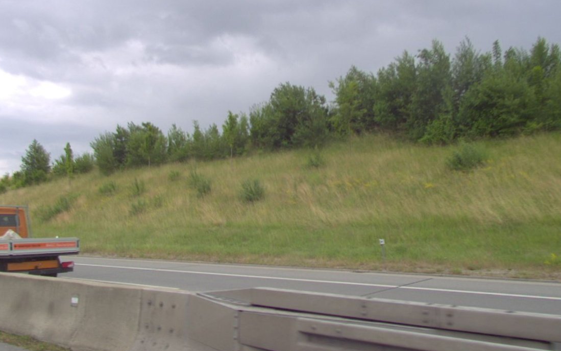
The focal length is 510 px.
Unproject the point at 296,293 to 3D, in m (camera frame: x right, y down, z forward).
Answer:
(0.39, 2.82, 12.36)

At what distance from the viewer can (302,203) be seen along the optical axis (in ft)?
93.1

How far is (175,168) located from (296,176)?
60.3 ft

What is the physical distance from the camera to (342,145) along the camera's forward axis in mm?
38875

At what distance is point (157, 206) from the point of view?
36252 millimetres

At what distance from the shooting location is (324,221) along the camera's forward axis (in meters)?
24.9

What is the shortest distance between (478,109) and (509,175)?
9.06 metres

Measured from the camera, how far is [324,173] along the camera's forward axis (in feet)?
106

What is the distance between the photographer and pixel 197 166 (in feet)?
153

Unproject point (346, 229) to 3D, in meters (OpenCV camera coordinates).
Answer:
(3.07, 2.43, 23.73)

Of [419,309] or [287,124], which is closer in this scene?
[419,309]

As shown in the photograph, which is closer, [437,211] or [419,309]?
[419,309]

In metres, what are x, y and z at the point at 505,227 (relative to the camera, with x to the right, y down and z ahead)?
(8.48, 1.93, 19.74)

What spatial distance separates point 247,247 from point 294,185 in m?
8.22

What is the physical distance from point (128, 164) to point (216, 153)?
624 inches

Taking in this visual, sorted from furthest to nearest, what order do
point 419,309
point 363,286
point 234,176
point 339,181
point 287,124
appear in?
1. point 287,124
2. point 234,176
3. point 339,181
4. point 363,286
5. point 419,309

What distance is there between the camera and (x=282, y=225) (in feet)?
86.2

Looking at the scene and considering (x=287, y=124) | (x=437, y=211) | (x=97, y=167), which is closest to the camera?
(x=437, y=211)

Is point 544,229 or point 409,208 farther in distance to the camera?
point 409,208

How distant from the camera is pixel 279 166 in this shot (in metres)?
38.1

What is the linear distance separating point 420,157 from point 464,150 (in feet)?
14.4

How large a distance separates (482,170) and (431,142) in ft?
24.7

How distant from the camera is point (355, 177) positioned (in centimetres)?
2975
